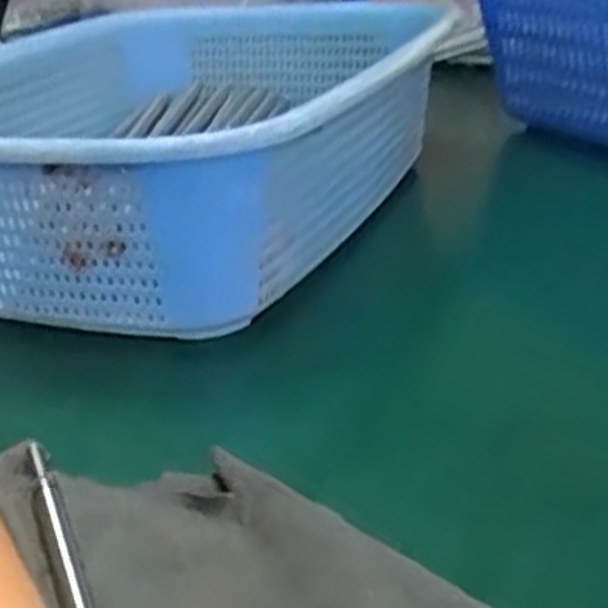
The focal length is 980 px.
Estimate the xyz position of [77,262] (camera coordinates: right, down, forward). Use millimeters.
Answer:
(-89, -16, 382)

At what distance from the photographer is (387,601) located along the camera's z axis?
0.785 feet

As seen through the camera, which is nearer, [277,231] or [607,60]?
[277,231]

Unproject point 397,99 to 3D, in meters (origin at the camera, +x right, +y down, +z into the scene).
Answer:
(0.047, -0.103, 0.507)

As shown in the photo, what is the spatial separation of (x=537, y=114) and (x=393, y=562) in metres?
0.447

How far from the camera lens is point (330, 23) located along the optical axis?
60.4 cm

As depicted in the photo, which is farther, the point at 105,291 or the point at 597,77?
the point at 597,77

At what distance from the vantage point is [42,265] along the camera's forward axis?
38.8 cm

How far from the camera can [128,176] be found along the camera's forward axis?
1.140 ft

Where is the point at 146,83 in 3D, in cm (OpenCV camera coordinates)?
(-9.8, -13.7, 61.4)

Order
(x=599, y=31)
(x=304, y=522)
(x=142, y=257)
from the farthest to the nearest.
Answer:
(x=599, y=31) → (x=142, y=257) → (x=304, y=522)

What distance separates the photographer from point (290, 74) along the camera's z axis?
619 mm

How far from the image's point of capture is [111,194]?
356 mm

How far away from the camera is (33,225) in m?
0.377

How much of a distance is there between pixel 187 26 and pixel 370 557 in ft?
1.490

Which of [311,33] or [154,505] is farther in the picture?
[311,33]

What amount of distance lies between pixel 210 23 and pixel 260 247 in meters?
0.291

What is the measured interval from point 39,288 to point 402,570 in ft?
0.696

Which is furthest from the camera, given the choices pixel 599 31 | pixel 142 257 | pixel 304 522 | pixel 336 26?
pixel 336 26

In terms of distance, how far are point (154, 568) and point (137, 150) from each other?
146mm

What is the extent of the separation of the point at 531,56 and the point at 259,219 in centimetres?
29.1

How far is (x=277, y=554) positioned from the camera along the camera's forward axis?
0.261m

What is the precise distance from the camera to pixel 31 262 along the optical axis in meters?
0.389
